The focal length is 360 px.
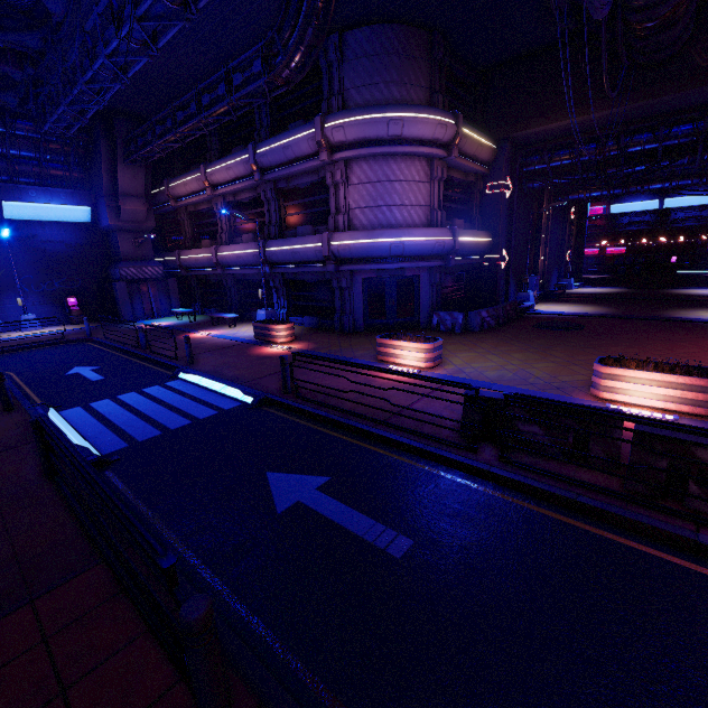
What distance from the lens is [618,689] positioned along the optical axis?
3.05m

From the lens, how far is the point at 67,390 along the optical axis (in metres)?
11.5

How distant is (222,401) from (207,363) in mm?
3836

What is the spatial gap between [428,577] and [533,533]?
1.64m

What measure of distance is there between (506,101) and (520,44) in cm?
222

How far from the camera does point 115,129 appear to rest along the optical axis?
70.6 ft

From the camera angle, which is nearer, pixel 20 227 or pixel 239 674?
pixel 239 674

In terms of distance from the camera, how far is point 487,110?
1884 centimetres

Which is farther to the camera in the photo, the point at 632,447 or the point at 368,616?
the point at 632,447

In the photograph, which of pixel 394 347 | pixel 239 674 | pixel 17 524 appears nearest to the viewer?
pixel 239 674

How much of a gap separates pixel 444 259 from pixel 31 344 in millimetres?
21387

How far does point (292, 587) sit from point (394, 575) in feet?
3.92

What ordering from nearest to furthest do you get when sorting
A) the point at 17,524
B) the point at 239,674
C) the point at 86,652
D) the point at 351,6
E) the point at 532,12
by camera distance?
1. the point at 239,674
2. the point at 86,652
3. the point at 17,524
4. the point at 351,6
5. the point at 532,12

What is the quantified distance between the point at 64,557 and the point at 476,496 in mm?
5633

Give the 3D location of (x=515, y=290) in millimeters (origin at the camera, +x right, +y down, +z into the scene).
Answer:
(11166, -4360, 24753)

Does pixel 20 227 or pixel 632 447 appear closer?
pixel 632 447

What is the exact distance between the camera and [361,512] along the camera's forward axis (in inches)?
209

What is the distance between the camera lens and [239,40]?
15.2 meters

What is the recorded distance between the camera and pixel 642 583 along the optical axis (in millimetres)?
4001

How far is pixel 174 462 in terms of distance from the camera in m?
6.94

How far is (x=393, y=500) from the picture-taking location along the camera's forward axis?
18.2ft

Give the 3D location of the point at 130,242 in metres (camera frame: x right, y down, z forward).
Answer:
(-15.60, -7.78, 24.99)

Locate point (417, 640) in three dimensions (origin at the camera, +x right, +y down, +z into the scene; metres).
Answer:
(0.62, 2.80, 3.51)
